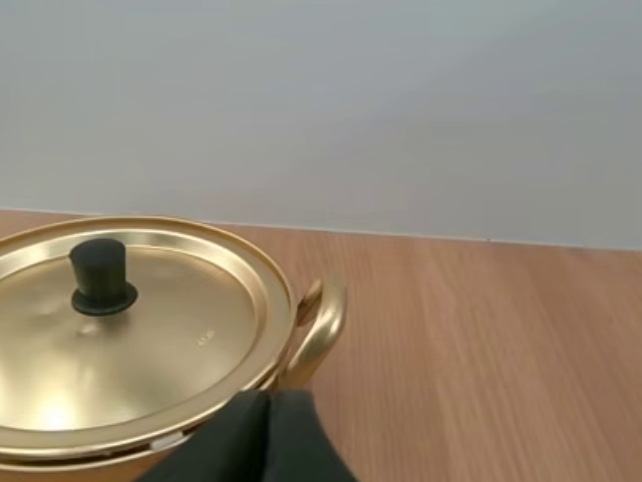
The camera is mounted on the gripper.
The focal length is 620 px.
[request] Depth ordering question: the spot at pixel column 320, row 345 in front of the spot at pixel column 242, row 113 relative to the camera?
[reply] Yes
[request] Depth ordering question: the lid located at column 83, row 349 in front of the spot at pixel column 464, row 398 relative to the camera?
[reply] Yes
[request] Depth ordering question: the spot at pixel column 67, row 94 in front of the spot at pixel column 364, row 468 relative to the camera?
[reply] No
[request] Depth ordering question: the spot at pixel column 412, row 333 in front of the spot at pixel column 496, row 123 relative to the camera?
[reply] Yes
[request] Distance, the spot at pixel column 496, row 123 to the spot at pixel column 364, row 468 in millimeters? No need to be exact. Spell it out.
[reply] Two hundred seventy-eight millimetres
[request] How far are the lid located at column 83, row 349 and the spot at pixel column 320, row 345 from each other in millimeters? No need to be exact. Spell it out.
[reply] Eighty-eight millimetres
